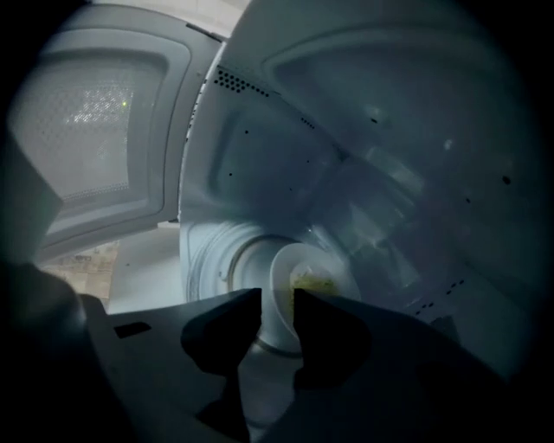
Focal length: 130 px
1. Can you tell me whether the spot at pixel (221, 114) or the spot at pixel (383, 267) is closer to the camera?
spot at pixel (221, 114)
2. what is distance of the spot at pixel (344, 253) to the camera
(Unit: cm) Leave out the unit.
24.1
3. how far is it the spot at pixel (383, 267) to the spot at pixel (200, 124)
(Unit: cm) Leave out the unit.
32.5
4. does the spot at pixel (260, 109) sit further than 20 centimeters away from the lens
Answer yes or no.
No.
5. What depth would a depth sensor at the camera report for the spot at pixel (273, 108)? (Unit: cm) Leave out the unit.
12.1
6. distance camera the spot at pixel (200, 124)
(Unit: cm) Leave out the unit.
10.2
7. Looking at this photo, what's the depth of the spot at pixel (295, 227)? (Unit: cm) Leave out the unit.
26.0
